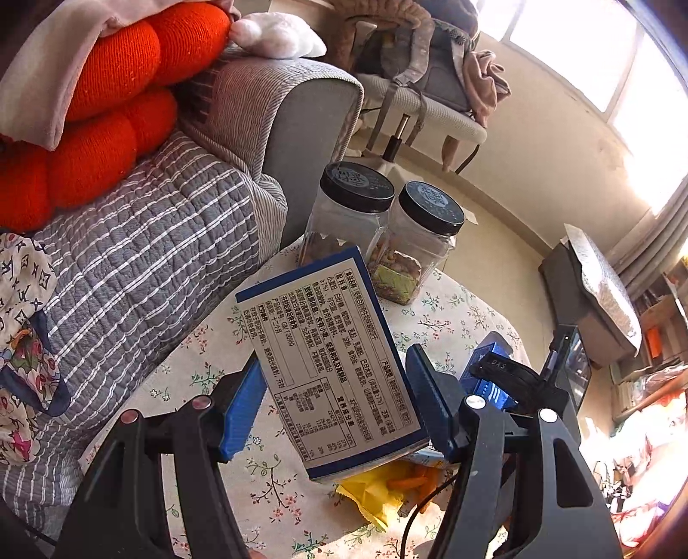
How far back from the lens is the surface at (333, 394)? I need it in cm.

9.8 centimetres

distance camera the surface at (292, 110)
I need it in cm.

25.7 centimetres

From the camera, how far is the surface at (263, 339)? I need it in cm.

10.3 centimetres

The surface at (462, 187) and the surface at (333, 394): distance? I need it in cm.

172.1 centimetres

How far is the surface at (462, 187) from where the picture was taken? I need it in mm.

1476 millimetres

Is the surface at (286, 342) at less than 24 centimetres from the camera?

Yes

